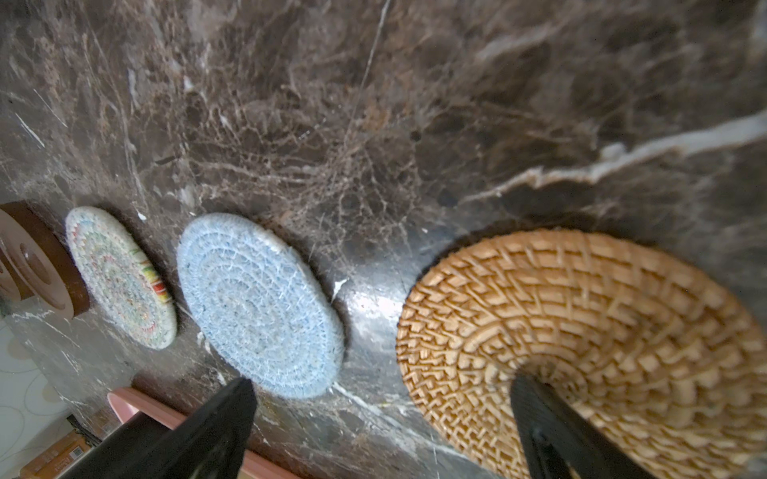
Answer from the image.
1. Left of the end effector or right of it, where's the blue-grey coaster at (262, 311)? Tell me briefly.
Looks like left.
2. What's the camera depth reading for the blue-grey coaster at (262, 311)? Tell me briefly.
I'd estimate 13.8 centimeters.
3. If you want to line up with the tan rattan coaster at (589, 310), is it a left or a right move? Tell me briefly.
I'd say right.
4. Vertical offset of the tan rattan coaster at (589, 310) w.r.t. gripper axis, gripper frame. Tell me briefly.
Around 3.7 centimeters up, I think.
